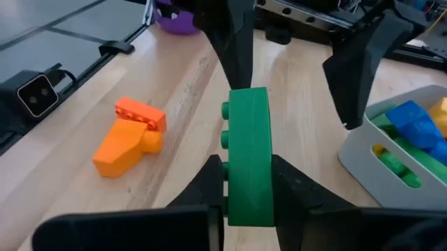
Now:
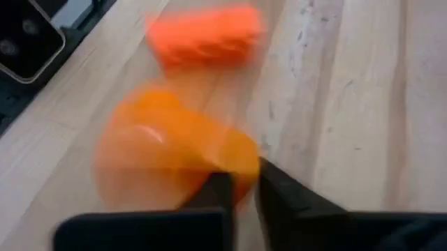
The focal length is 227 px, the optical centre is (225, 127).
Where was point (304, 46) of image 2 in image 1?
[182, 105]
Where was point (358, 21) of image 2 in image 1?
[209, 96]
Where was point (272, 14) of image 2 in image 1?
[169, 91]
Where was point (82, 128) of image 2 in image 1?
[64, 139]
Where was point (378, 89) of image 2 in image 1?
[211, 124]
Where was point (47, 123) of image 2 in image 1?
[44, 137]
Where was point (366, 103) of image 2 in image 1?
[204, 129]
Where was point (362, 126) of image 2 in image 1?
[200, 138]
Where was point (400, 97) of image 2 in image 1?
[219, 127]
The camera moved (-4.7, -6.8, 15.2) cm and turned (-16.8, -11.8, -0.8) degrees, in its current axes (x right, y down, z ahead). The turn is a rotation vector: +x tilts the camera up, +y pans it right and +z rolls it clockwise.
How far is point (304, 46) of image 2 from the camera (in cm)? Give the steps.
Match in image 1: (182, 105)
Lens distortion: small
Without the rotation = (182, 105) rotated by (16.8, 11.8, 0.8) degrees = (229, 34)
Disparity in x = 229 - 304 = -75 px
Pixels from centre = 229 - 225 = 4 px
Depth = (focal length * move right - pixels from centre * move ahead) / disparity = (227 * (-4.7) - 4 * 15.2) / (-75) = (-1066.9 - 60.8) / (-75) = -1127.7 / (-75) = 15.0 cm
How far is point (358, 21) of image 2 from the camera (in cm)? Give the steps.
Match in image 1: (209, 96)
Lens distortion: small
Without the rotation = (209, 96) rotated by (16.8, 11.8, 0.8) degrees = (258, 23)
Disparity in x = 258 - 358 = -100 px
Pixels from centre = 258 - 225 = 33 px
Depth = (focal length * move right - pixels from centre * move ahead) / disparity = (227 * (-4.7) - 33 * 15.2) / (-100) = (-1066.9 - 501.6) / (-100) = -1568.5 / (-100) = 15.7 cm
